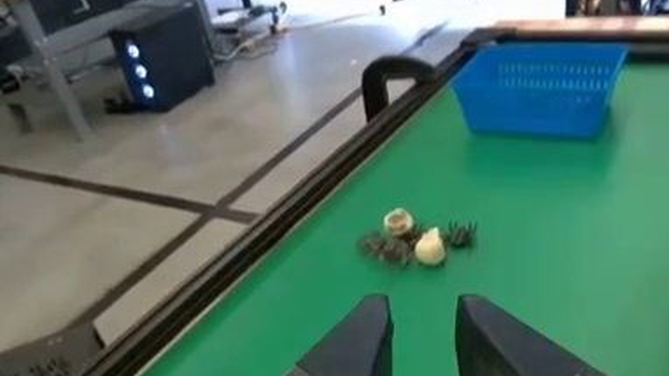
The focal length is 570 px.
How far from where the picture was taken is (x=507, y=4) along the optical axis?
10.324 feet

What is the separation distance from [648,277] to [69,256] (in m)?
1.949

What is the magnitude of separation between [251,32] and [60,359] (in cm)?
328.9

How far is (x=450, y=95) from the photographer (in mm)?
666

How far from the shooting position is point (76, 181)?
250.2 cm

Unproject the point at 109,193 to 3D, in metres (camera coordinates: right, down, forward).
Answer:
(-0.894, 0.024, 2.321)

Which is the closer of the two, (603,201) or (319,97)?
(603,201)

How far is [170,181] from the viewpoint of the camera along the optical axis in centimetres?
229.8

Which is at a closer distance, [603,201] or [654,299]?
[654,299]

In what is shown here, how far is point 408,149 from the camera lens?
568 mm

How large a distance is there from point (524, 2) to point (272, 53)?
150.3cm

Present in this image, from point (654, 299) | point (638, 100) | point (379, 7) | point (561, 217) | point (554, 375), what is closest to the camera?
point (554, 375)

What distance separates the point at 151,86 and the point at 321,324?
283.7 cm

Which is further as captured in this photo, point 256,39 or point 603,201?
point 256,39

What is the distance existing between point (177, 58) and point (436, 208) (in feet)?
9.311

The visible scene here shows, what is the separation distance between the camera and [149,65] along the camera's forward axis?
295.1cm

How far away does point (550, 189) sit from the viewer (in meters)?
0.455

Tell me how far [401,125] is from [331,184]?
13.5 centimetres

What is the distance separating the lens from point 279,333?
1.236ft

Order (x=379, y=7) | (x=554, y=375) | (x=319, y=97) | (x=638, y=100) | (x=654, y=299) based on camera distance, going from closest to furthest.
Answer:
1. (x=554, y=375)
2. (x=654, y=299)
3. (x=638, y=100)
4. (x=319, y=97)
5. (x=379, y=7)

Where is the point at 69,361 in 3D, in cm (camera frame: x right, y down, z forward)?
(-35.7, 23.5, 77.2)

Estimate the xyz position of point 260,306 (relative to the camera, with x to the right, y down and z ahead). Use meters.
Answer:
(-0.053, 0.085, 0.406)

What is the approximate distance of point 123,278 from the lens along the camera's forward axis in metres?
1.757
